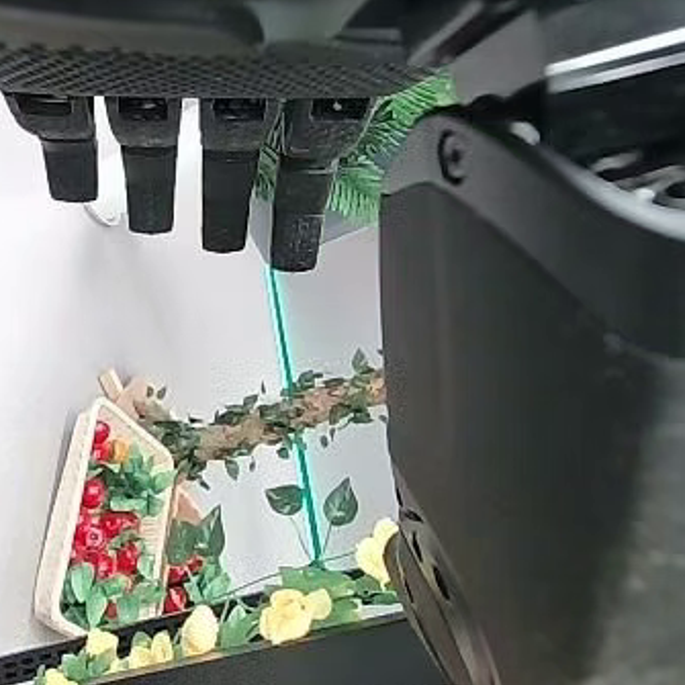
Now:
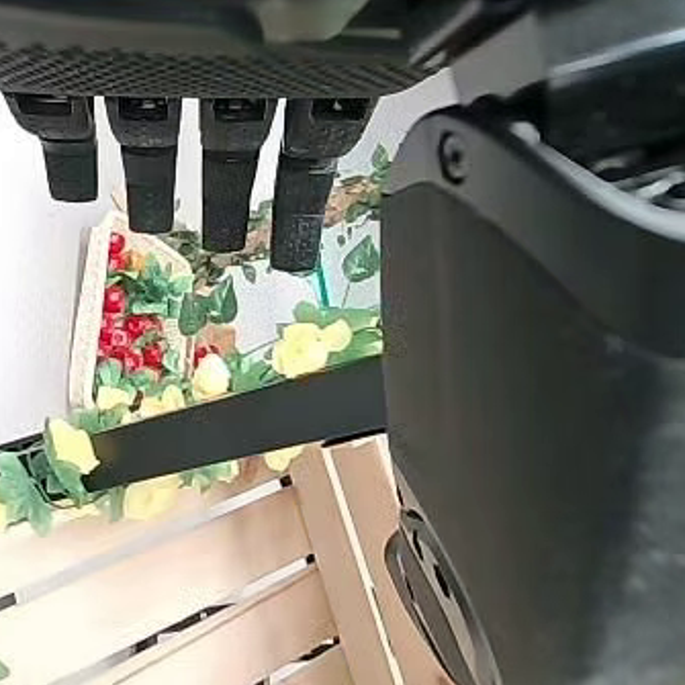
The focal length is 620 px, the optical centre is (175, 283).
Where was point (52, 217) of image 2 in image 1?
[38, 406]
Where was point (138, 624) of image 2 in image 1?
out of view
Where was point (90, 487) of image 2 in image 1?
out of view
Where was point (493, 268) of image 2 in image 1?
on the gripper
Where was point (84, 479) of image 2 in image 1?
out of view
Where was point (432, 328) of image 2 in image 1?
on the gripper
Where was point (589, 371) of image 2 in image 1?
on the gripper
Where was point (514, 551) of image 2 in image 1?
on the gripper
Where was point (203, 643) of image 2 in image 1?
out of view
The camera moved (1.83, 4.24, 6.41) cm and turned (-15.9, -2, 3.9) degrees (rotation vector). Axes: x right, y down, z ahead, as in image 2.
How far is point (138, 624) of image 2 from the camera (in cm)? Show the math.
Match in image 1: out of view, so can't triangulate
Estimated depth: about 46.1 cm
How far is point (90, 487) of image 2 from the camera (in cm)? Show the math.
Match in image 1: out of view, so can't triangulate
Estimated depth: about 32.7 cm
